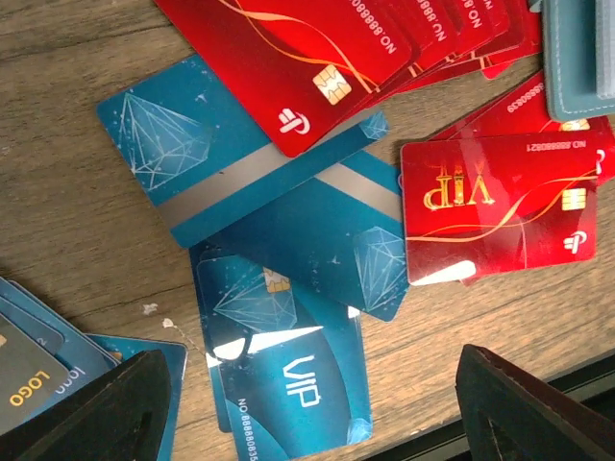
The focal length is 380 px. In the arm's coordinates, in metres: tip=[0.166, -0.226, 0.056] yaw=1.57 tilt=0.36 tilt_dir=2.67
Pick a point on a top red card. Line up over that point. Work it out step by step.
Top red card: pixel (302, 72)
Spot straight below the gripper: (292, 313)
Offset right in the picture ≈ 0.004 m
Offset up in the picture ≈ 0.084 m
Picture right, in the arm's axes = (cos(yaw), sin(yaw)) = (cos(1.57), sin(1.57)) = (0.001, 1.000)
Picture up, in the arm's axes = (-sin(yaw), cos(yaw)) = (-1.000, 0.001)
Move = offset right * picture right + offset up * picture up = 0.004 * (0.001, 1.000) + 0.084 * (-1.000, 0.001) = (-0.084, 0.004) m
Goal = tip + move = (0.166, -0.226) + (-0.084, 0.004) = (0.082, -0.222) m
Distance to move = sqrt((-0.084)^2 + 0.004^2) = 0.084 m
Lined up before moving (within 0.02 m)? 0.084 >= 0.02, so no
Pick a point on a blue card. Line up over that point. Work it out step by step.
Blue card: pixel (202, 158)
Spot straight below the gripper: (292, 313)
Offset right in the picture ≈ -0.029 m
Offset up in the picture ≈ 0.056 m
Picture right, in the arm's axes = (cos(yaw), sin(yaw)) = (cos(1.57), sin(1.57)) = (0.001, 1.000)
Picture up, in the arm's axes = (-sin(yaw), cos(yaw)) = (-1.000, 0.001)
Move = offset right * picture right + offset up * picture up = -0.029 * (0.001, 1.000) + 0.056 * (-1.000, 0.001) = (-0.056, -0.029) m
Goal = tip + move = (0.166, -0.226) + (-0.056, -0.029) = (0.110, -0.255) m
Distance to move = sqrt((-0.056)^2 + (-0.029)^2) = 0.063 m
Lined up before moving (within 0.02 m)? 0.063 >= 0.02, so no
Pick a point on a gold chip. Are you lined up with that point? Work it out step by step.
Gold chip: pixel (330, 81)
Spot straight below the gripper: (292, 313)
Offset right in the picture ≈ 0.013 m
Offset up in the picture ≈ 0.081 m
Picture right, in the arm's axes = (cos(yaw), sin(yaw)) = (cos(1.57), sin(1.57)) = (0.001, 1.000)
Picture up, in the arm's axes = (-sin(yaw), cos(yaw)) = (-1.000, 0.001)
Move = offset right * picture right + offset up * picture up = 0.013 * (0.001, 1.000) + 0.081 * (-1.000, 0.001) = (-0.081, 0.013) m
Goal = tip + move = (0.166, -0.226) + (-0.081, 0.013) = (0.085, -0.213) m
Distance to move = sqrt((-0.081)^2 + 0.013^2) = 0.082 m
Lined up (within 0.02 m)? 0.082 >= 0.02, so no
